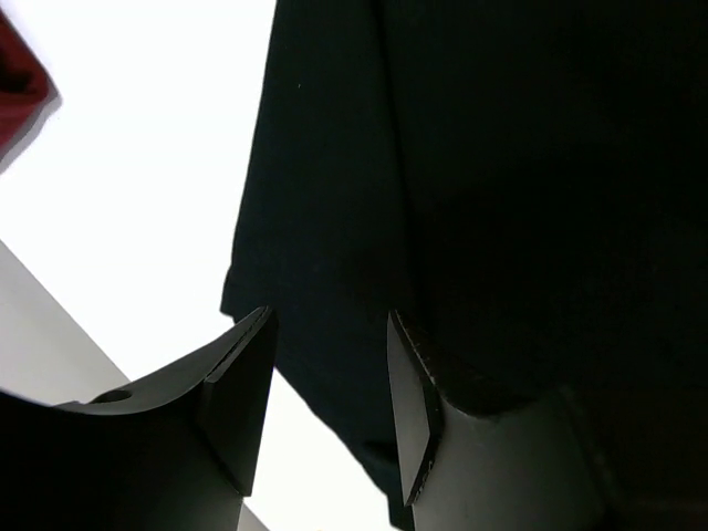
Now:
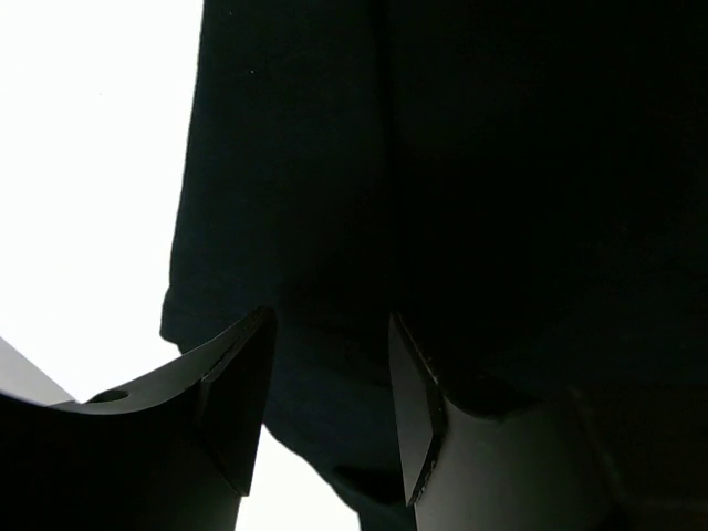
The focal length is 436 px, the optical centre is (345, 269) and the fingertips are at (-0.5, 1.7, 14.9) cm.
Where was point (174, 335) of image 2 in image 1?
[231, 309]
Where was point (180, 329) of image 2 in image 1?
[236, 302]
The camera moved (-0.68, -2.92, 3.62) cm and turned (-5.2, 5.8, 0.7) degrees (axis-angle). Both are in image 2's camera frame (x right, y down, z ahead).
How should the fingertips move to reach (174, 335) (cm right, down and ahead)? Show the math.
Match in image 1: (231, 309)
Lens distortion: small
With the camera's turn undone = (231, 309) rotated by (5.2, -5.8, -0.7) degrees = (183, 272)
Disparity in y = 272 − 335 = -63 px
Pixels from centre = 272 − 269 = 3 px
Depth = (focal length × move down − pixels from centre × move ahead) / disparity = (436 × (-2.92) − 3 × 3.62) / (-63) = (-1273.12 − 10.86) / (-63) = -1283.98 / (-63) = 20.4 cm
Right of the camera = (x − centre x) × depth / focal length = (174 − 345) × 20.4 / 436 = -8.0 cm
Down from the camera = (y − centre y) × depth / focal length = (335 − 269) × 20.4 / 436 = 3.1 cm
From the fingertips = (right, down, depth) − fingertips = (-8.0, 3.1, 20.4) − (-0.5, 1.7, 14.9) = (-7.5, 1.4, 5.5) cm
If I closed now, would that point be between the fingertips? no
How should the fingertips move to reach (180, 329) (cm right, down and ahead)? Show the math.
Match in image 1: (236, 302)
Lens distortion: small
With the camera's turn undone = (236, 302) rotated by (5.2, -5.8, -0.7) degrees = (188, 264)
Disparity in y = 264 − 329 = -65 px
Pixels from centre = 264 − 269 = -5 px
Depth = (focal length × move down − pixels from centre × move ahead) / disparity = (436 × (-2.92) − (-5) × 3.62) / (-65) = (-1273.12 − (-18.1)) / (-65) = -1255.02 / (-65) = 19.3 cm
Right of the camera = (x − centre x) × depth / focal length = (180 − 345) × 19.3 / 436 = -7.3 cm
Down from the camera = (y − centre y) × depth / focal length = (329 − 269) × 19.3 / 436 = 2.7 cm
From the fingertips = (right, down, depth) − fingertips = (-7.3, 2.7, 19.3) − (-0.5, 1.7, 14.9) = (-6.8, 1.0, 4.4) cm
If I closed now, would that point be between the fingertips? no
